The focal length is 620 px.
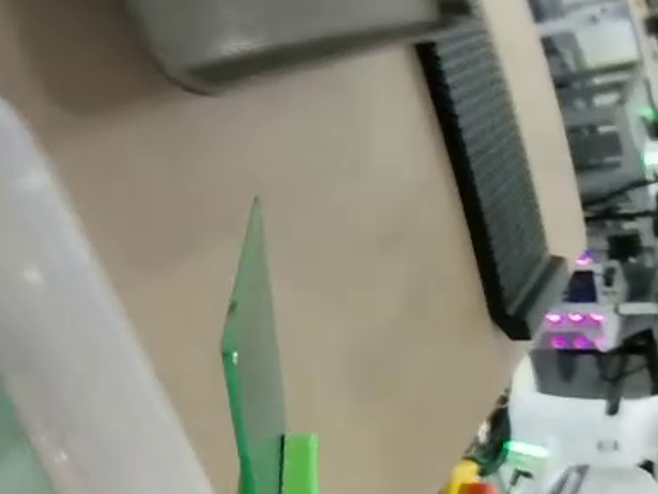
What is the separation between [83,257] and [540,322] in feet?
2.106

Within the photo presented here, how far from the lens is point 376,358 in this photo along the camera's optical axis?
1.793 feet

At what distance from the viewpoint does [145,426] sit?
0.258m

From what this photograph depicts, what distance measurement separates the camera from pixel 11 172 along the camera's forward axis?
0.712 feet

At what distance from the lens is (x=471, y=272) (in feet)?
2.282

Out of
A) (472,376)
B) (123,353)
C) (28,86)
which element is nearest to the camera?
(123,353)

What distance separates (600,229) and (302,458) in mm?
2663

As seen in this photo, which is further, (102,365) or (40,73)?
(40,73)

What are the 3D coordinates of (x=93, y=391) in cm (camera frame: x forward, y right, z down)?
(26.8, -10.8, 6.6)

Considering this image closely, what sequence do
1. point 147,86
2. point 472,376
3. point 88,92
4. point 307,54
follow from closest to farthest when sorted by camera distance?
point 88,92
point 147,86
point 307,54
point 472,376

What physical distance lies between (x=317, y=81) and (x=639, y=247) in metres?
2.387

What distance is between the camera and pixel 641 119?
2400 mm

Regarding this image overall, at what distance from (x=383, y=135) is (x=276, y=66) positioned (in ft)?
0.684

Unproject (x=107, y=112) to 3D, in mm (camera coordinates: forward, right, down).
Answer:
(354, -131, -83)

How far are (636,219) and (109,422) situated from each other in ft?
8.306

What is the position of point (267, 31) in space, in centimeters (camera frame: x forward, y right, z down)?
(39.5, -3.8, -14.3)

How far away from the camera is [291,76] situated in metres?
0.486

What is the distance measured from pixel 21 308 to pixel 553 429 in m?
0.892

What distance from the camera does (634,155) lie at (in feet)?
7.458

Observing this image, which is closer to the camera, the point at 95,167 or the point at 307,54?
the point at 95,167

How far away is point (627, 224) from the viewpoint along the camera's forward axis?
2.423m

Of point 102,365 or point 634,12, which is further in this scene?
point 634,12

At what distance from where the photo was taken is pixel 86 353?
0.253 meters
